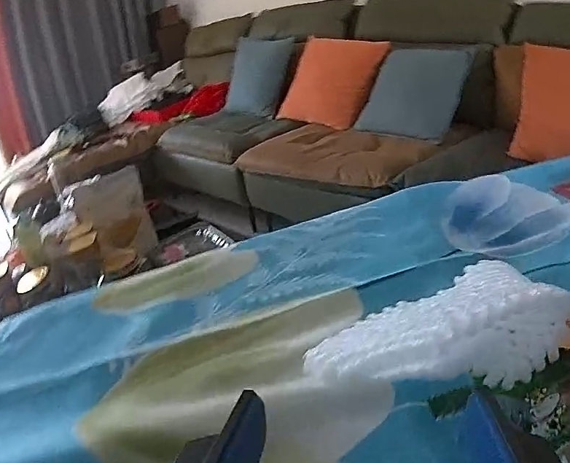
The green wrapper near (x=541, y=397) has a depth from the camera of 0.12 meters.
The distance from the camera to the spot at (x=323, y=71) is 1.75 meters.
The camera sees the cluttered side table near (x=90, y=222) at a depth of 0.92 meters.
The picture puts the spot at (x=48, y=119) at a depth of 2.98 meters.
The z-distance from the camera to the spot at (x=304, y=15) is 2.02 meters.
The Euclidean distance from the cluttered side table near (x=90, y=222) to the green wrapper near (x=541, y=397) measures 0.95 meters.
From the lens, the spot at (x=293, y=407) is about 0.17 meters away.
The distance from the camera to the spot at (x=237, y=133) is 1.80 meters.
